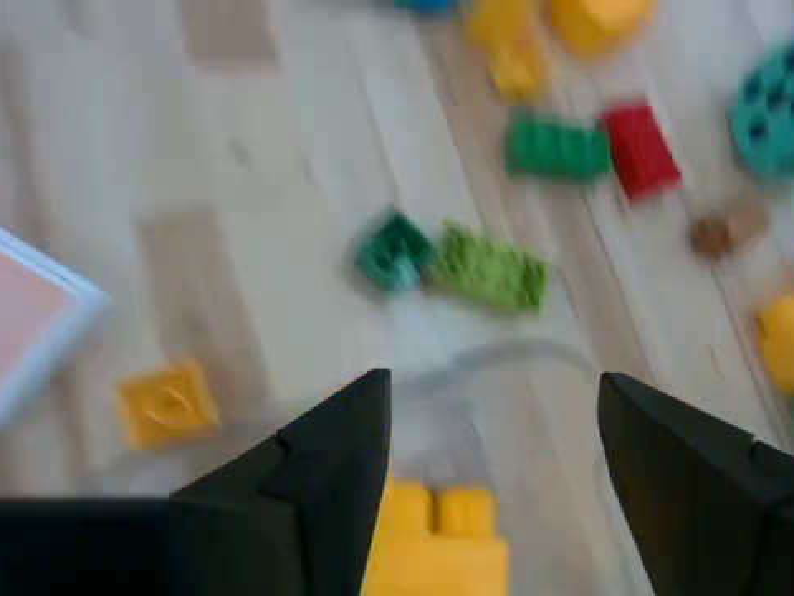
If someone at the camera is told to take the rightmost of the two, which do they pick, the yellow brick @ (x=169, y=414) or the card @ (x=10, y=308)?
The yellow brick
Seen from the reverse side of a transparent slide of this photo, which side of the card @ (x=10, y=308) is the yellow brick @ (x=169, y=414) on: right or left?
Left
